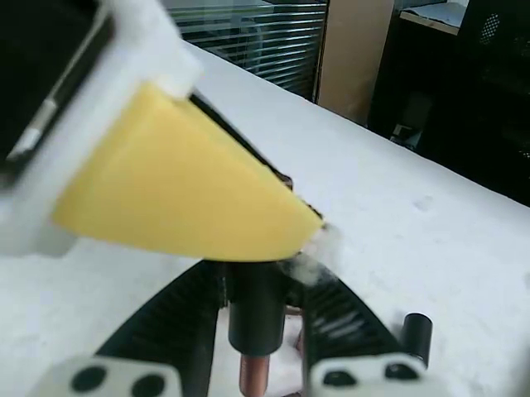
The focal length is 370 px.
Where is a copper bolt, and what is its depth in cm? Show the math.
Position in the image: (252, 368)
Endpoints: (239, 375), (267, 376)
Span in pixels = √((267 - 239)² + (376 - 375)²) = 28 px
True span ≈ 1.0 cm
Depth = focal length × true span / span in pixels = 370 × 1.0 / 28 = 13.2 cm
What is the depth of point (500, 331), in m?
0.252
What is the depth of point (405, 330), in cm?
22.8
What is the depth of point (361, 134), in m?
0.445
